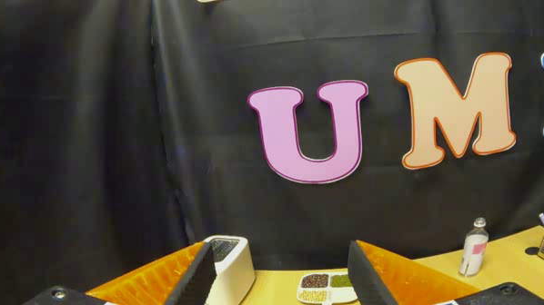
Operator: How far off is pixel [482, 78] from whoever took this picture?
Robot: 57.1 centimetres.
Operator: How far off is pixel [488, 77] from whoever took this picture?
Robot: 56.8 centimetres.
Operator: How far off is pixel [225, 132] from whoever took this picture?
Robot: 76.2 centimetres.
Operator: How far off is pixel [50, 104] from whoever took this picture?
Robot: 45.7 centimetres.
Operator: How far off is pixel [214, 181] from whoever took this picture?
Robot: 80.1 centimetres.
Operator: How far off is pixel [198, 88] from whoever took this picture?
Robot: 76.0 centimetres.
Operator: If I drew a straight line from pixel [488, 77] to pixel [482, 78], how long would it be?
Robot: 1.9 centimetres.
